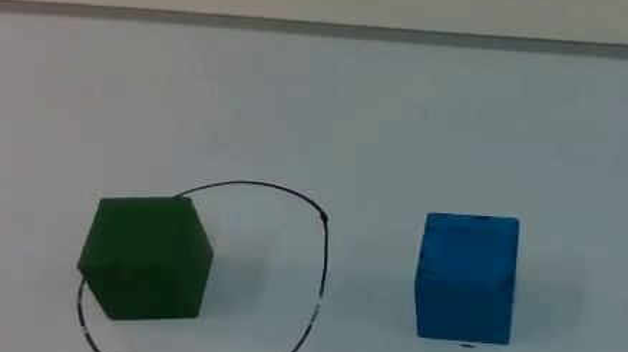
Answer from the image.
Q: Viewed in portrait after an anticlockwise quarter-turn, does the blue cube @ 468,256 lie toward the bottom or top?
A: Top
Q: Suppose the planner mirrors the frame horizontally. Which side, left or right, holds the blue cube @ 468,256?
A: Left
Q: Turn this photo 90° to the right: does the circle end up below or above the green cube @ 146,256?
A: Below
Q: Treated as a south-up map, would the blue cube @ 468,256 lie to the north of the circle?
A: No
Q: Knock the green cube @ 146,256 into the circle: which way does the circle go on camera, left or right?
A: Right
